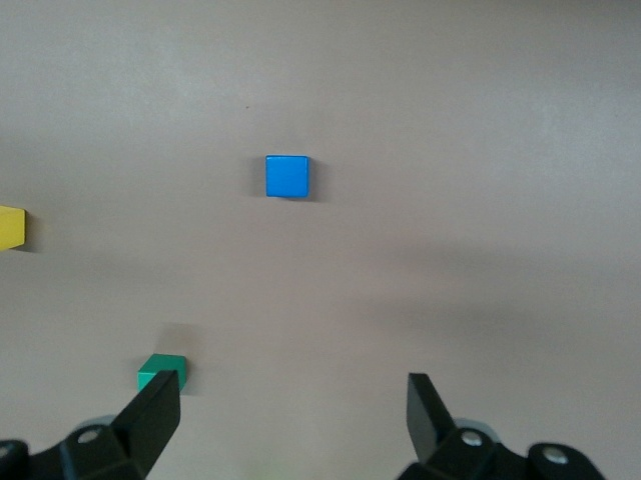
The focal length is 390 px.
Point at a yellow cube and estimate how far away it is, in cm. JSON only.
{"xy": [11, 227], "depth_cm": 50.9}
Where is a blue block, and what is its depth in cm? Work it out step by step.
Pixel: (287, 175)
Endpoints: (264, 177), (309, 177)
Span in pixels = 309 − 264 = 45 px
Real span ≈ 5.4 cm
Depth = focal length × real span / span in pixels = 390 × 5.4 / 45 = 46.8 cm
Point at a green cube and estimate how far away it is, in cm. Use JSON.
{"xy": [164, 361], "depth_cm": 56.5}
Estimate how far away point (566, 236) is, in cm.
53.4
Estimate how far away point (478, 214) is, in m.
0.528
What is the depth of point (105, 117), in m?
0.501
